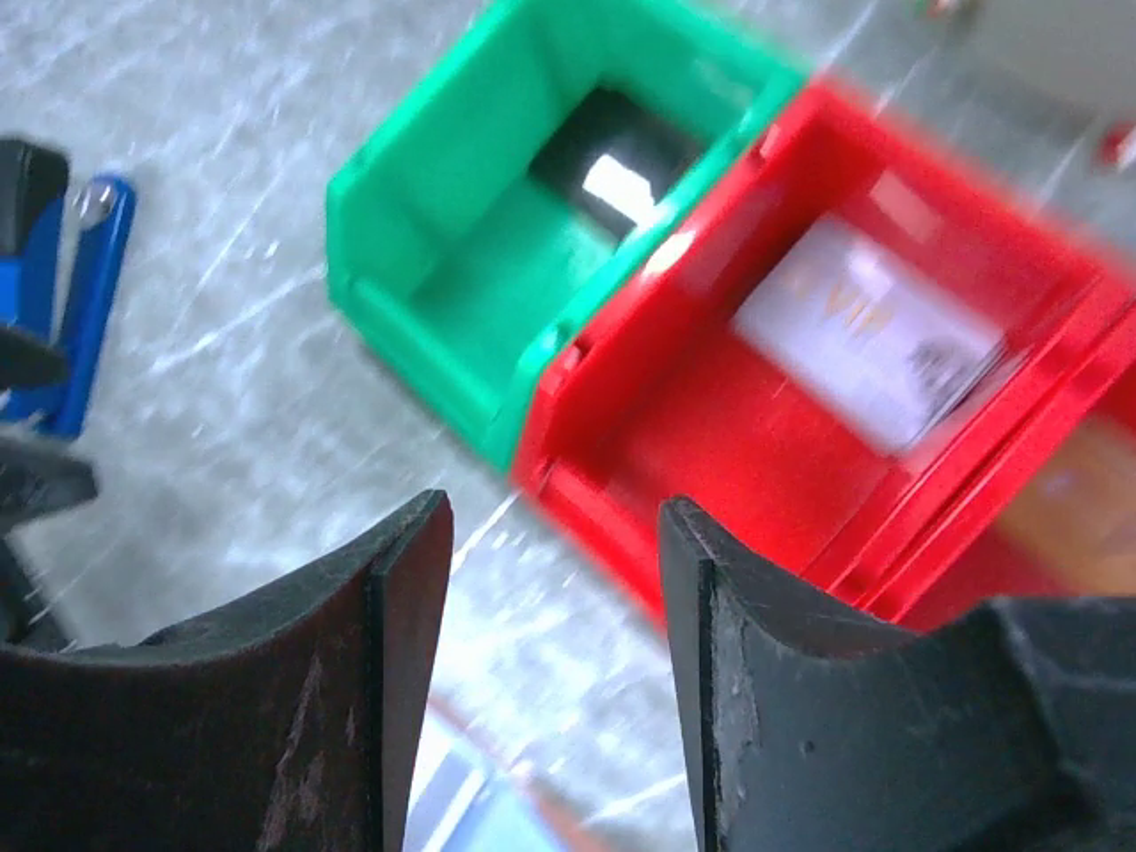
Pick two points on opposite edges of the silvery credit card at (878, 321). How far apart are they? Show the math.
Real span ≈ 6.2 cm
Opposite edges: (817, 396), (918, 273)
Span in the image = sqrt((918 - 817)^2 + (396 - 273)^2) = 159 px
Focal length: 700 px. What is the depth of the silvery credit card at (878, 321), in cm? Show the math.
Distance from the camera = focal length * real span / span in the image = 700 * 6.2 / 159 = 27.3 cm
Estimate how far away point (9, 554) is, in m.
0.367
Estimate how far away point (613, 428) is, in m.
0.302
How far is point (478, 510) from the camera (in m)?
0.315
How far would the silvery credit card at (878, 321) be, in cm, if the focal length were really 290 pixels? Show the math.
Distance from the camera = focal length * real span / span in the image = 290 * 6.2 / 159 = 11.3 cm
